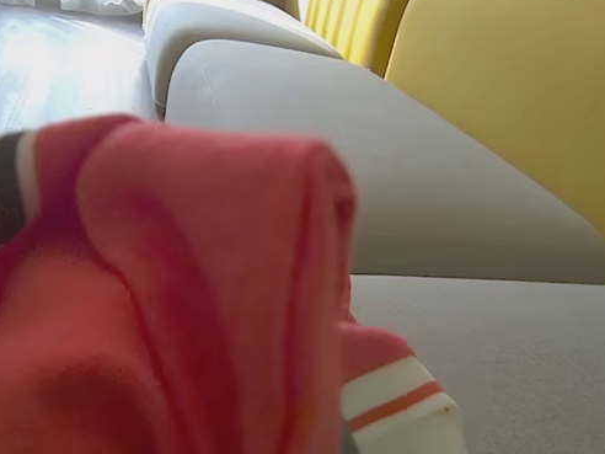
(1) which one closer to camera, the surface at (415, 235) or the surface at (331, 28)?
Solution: surface at (415, 235)
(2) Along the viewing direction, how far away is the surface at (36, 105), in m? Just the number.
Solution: 2.09
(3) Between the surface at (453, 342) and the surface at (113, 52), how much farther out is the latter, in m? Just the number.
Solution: 2.59
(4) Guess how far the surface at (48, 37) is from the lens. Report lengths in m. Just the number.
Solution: 3.06
